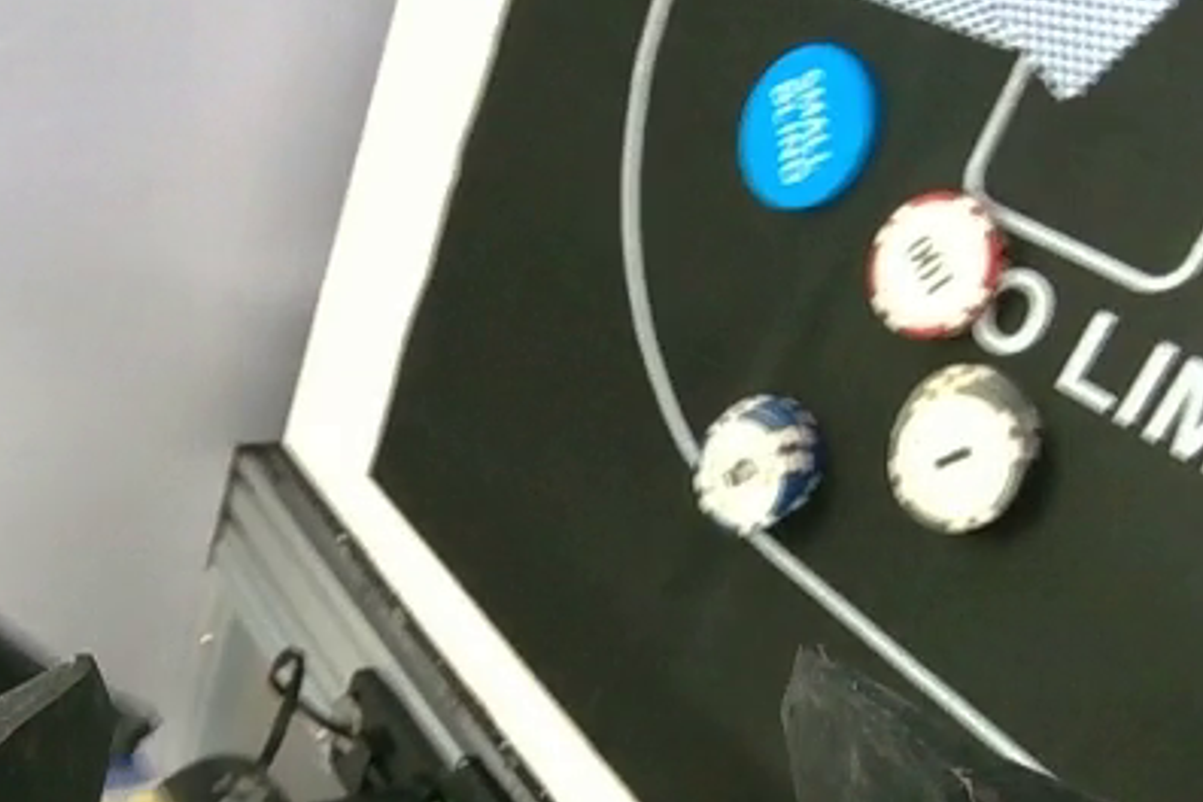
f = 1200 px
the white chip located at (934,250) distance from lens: 34 cm
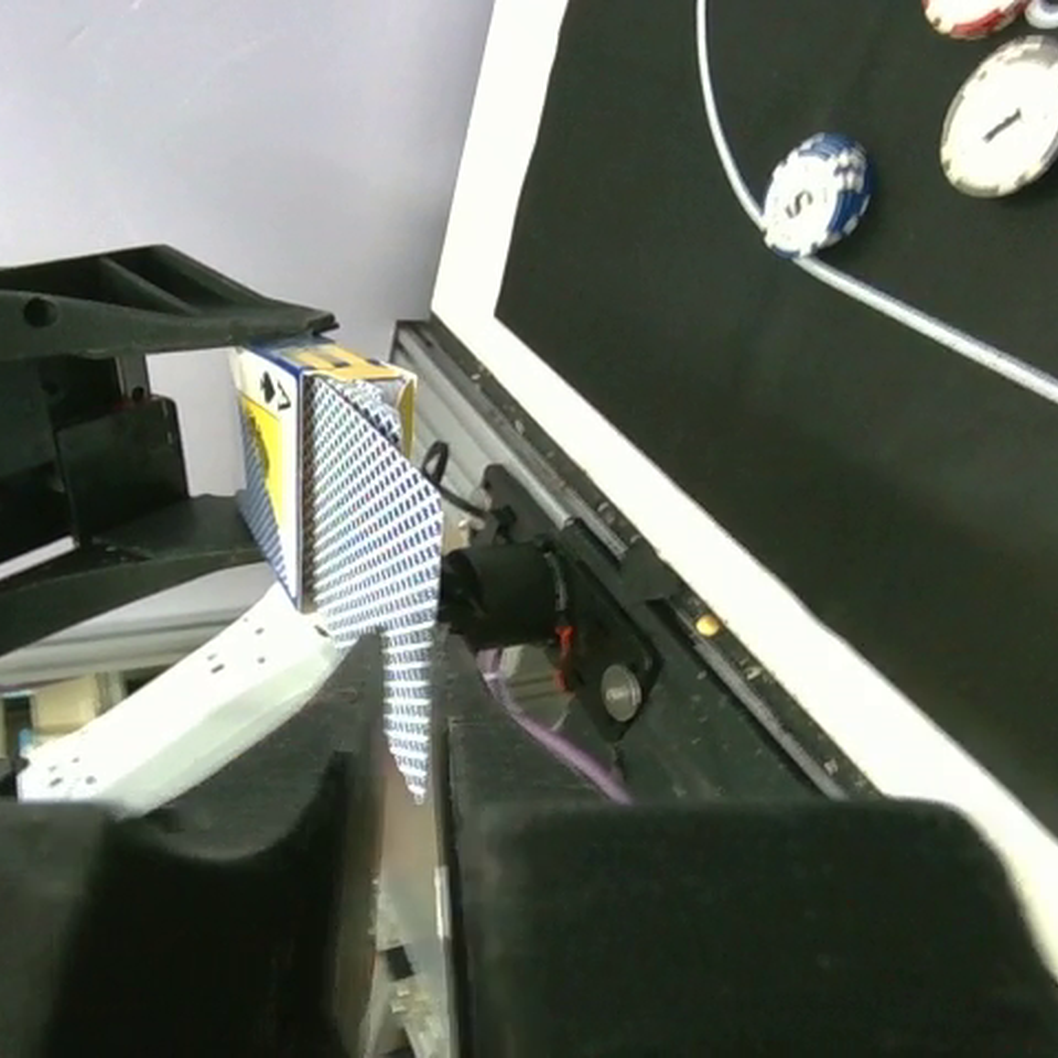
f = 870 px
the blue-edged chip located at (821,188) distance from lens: 32 cm
